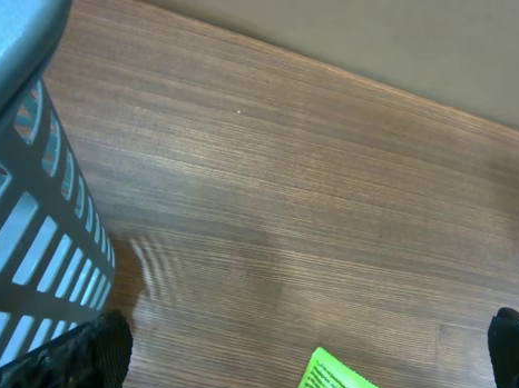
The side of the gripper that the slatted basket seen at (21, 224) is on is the left.
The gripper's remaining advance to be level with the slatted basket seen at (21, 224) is 40 mm.
